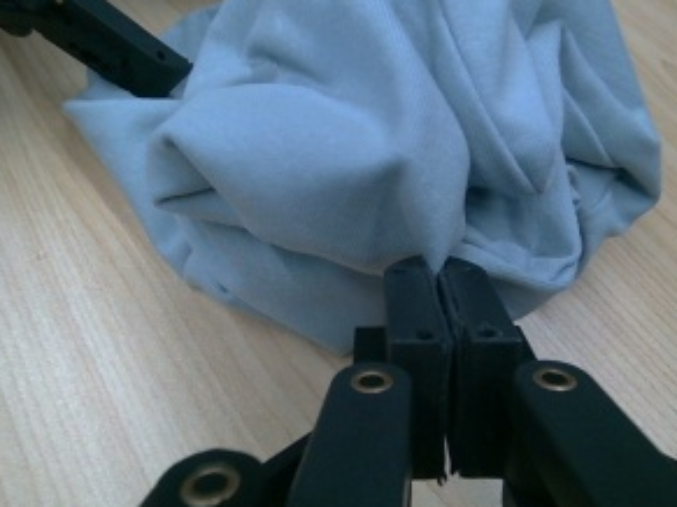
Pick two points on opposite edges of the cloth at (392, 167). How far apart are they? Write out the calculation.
True size ≈ 16.2 cm
Edges: (108, 167), (659, 167)
Size in pixels = 659 - 108 = 551 px
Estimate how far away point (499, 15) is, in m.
0.09
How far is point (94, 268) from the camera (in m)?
0.15
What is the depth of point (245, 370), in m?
0.14
